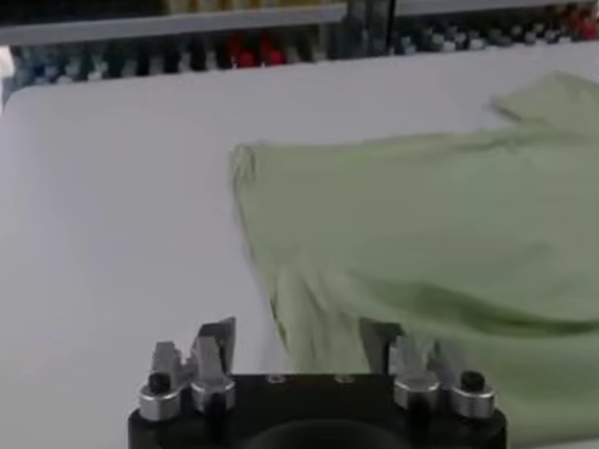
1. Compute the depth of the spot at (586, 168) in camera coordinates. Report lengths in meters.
0.492
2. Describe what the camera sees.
A pale green piece of fabric, possibly a shirt, lies on a plain white table, with some folds in it. A dark gripper with two fingers and metal parts is at the bottom of the view. Behind the table are blurry shelves holding rows of small items, some of them red.
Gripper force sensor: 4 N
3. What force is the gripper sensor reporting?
4 N
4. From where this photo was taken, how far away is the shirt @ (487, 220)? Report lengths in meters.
0.421
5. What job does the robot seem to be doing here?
Probably folding or spreading out cloth
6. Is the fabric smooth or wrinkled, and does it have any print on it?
It has some wrinkles and folds, and no print can be seen on it.
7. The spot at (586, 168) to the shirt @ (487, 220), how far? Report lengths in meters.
0.154
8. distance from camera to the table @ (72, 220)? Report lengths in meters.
0.413
